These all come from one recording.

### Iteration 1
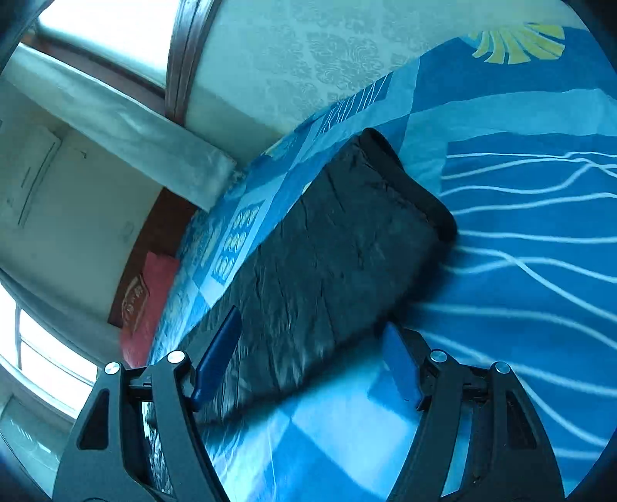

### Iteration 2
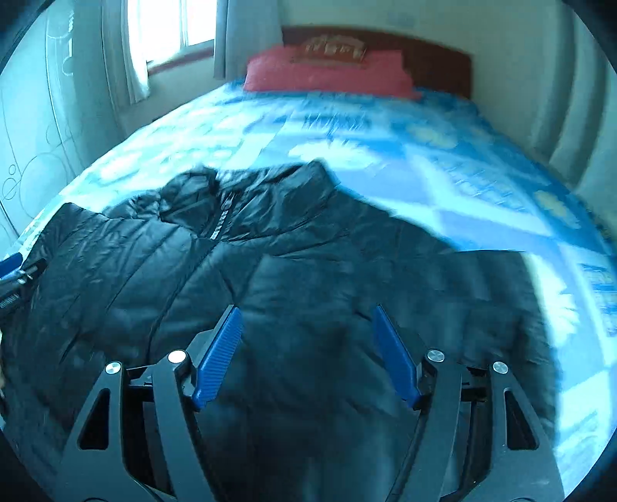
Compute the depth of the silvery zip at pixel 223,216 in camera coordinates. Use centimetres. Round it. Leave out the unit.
20
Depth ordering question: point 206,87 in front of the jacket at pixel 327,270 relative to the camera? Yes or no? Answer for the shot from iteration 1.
no
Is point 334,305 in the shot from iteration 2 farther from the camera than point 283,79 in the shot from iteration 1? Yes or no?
no
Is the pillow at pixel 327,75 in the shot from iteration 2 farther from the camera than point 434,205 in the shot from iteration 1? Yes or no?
yes
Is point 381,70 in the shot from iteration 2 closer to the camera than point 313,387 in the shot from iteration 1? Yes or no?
no
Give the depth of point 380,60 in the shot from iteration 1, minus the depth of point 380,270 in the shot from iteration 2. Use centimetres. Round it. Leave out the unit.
5
